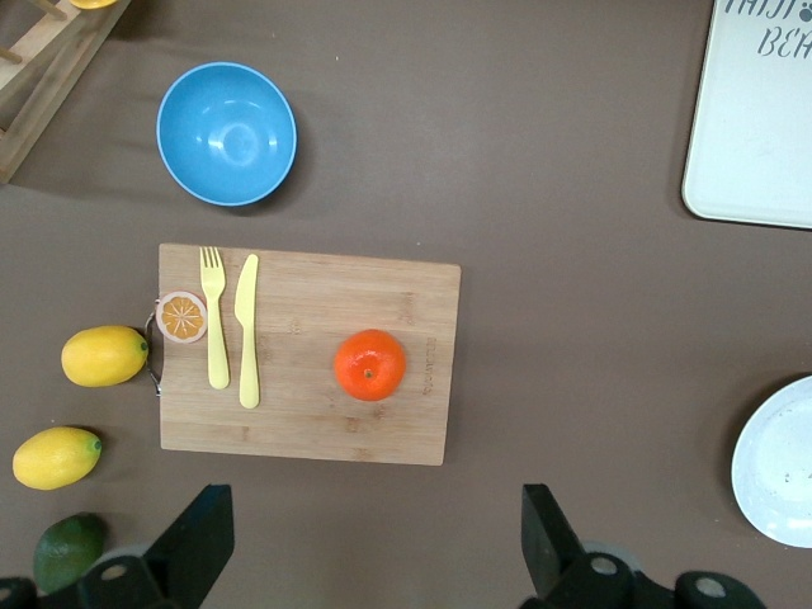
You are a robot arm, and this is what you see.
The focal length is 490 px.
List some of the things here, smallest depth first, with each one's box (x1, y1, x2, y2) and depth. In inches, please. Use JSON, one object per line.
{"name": "wooden rack", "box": [0, 0, 131, 184], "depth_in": 18.7}
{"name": "orange tangerine", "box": [334, 329, 406, 401], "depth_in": 19.7}
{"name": "yellow lemon", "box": [61, 326, 148, 387], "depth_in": 19.9}
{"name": "blue bowl", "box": [156, 62, 297, 207], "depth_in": 20.4}
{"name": "yellow lemon", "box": [13, 426, 102, 490], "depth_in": 20.6}
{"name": "yellow fork", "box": [200, 247, 230, 390], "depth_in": 21.0}
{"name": "orange slice", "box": [156, 291, 207, 344], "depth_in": 21.3}
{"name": "yellow knife", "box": [235, 254, 260, 409], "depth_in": 21.3}
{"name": "green avocado", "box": [33, 513, 107, 594], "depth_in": 21.3}
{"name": "wooden cutting board", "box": [159, 244, 461, 466], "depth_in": 21.5}
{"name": "white tray", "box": [683, 0, 812, 228], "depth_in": 21.7}
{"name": "white plate", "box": [732, 377, 812, 548], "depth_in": 23.7}

